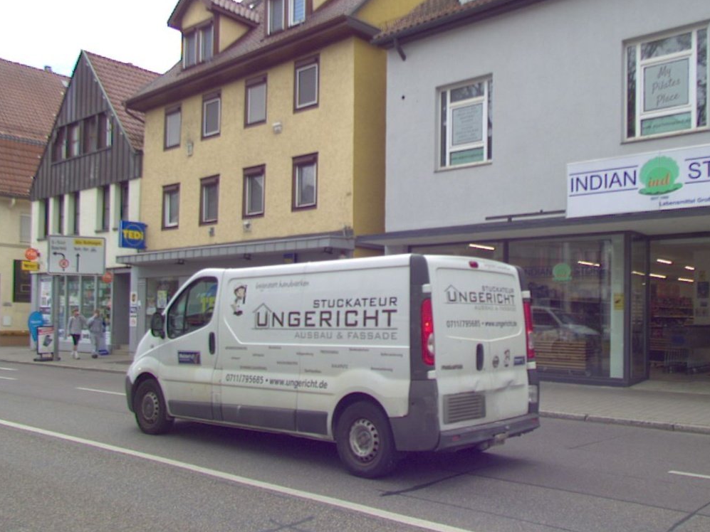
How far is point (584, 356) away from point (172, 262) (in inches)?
751

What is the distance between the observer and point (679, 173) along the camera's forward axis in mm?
11806

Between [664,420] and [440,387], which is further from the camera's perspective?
[664,420]

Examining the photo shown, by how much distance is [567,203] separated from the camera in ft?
46.7

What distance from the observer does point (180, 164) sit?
24.1 metres

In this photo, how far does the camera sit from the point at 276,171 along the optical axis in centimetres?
2064

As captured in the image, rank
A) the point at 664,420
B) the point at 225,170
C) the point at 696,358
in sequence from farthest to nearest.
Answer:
the point at 225,170 → the point at 696,358 → the point at 664,420

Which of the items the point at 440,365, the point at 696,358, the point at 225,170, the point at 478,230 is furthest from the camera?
the point at 225,170

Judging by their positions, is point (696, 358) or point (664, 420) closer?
point (664, 420)

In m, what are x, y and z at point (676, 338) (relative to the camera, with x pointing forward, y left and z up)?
(15.79, -7.32, -1.62)

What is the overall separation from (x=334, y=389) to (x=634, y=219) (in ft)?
26.0

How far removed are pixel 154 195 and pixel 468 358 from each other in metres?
21.4

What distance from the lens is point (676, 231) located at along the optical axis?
1374cm

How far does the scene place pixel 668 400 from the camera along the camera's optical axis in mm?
11335

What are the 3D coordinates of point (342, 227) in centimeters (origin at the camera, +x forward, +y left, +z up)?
(1858, 29, 97)

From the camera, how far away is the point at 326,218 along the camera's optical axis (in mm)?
19072

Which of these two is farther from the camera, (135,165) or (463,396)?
(135,165)

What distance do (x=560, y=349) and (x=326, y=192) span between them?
14.1 m

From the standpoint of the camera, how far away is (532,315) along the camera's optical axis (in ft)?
17.3

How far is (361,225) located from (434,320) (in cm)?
1300

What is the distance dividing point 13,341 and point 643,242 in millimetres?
30077

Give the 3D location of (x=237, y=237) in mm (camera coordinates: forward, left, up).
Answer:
(21611, 3497, 834)

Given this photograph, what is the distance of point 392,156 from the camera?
17514mm
